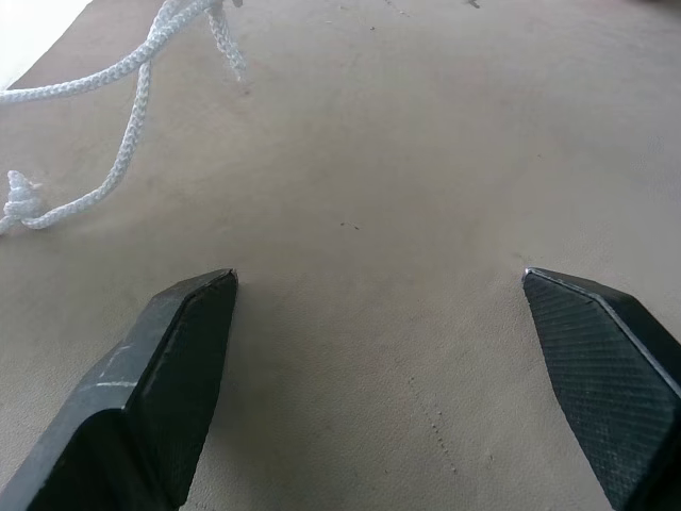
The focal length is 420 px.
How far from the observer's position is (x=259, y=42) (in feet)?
0.546

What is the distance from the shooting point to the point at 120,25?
0.168 m

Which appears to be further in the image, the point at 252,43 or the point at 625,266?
the point at 252,43

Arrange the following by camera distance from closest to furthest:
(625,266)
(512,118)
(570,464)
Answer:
(570,464) < (625,266) < (512,118)

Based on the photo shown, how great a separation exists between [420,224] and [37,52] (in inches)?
6.18

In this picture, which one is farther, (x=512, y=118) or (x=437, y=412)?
(x=512, y=118)

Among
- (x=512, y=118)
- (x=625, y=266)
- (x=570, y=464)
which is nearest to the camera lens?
(x=570, y=464)

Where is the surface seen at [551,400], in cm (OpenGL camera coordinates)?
(4.6, -3.1, -9.1)

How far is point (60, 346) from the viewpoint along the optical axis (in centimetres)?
9.3

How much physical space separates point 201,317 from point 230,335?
0.069ft

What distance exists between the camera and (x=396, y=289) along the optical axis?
0.105 meters

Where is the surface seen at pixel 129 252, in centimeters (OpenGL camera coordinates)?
(-5.5, 0.1, -10.8)

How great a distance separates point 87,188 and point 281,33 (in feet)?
0.335

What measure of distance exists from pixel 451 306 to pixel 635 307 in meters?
0.039

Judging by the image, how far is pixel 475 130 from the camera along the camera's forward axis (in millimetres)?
142

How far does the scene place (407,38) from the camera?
175 millimetres

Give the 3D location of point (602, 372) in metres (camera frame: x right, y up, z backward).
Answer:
(0.045, -0.019, -0.071)

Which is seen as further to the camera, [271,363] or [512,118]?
[512,118]

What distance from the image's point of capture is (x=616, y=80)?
0.166m

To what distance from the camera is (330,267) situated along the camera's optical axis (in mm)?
108

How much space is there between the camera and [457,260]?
0.111 m

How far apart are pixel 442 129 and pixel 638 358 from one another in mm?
99
